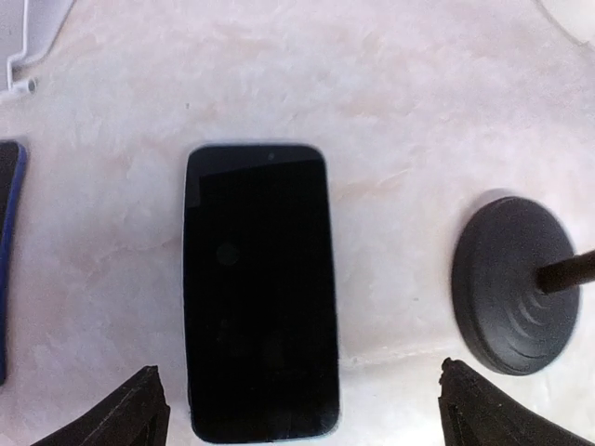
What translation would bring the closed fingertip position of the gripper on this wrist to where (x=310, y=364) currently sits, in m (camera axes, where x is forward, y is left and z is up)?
(0.046, -0.004, -0.013)

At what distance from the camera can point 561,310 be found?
15.5cm

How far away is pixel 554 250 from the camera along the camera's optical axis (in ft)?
0.54

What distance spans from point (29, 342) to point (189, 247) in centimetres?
11.0

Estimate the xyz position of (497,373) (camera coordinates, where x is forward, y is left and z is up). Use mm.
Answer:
(156, -119, -89)

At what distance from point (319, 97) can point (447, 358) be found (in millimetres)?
166

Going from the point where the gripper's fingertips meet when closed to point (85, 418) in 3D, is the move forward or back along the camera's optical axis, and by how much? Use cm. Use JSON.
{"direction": "back", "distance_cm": 3.5}

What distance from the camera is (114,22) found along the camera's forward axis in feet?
0.60

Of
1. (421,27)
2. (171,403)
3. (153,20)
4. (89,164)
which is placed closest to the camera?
(171,403)

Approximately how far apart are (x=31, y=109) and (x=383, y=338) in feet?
0.85

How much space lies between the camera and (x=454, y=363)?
86 mm

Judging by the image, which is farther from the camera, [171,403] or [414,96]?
[414,96]

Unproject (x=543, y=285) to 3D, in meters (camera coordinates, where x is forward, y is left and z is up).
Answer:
(0.150, -0.141, -0.036)

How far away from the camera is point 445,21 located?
8.99 inches

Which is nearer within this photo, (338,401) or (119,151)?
(338,401)

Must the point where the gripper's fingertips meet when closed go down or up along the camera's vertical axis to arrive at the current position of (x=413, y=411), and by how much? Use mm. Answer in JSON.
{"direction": "down", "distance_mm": 48}

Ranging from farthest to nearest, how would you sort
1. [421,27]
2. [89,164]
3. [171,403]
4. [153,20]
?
[421,27], [153,20], [89,164], [171,403]

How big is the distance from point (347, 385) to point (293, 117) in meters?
0.14

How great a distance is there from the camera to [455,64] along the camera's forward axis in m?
0.21

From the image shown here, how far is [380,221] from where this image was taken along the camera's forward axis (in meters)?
0.17

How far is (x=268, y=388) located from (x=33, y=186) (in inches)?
6.75

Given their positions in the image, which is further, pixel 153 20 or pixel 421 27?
pixel 421 27

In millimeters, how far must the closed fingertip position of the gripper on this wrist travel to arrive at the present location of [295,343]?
47

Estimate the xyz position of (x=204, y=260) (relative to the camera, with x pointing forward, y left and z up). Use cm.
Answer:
(14.5, 4.3, -1.7)

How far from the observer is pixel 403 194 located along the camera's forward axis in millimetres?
176

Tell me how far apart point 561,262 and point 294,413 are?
16.0 centimetres

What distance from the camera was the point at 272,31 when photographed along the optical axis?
196mm
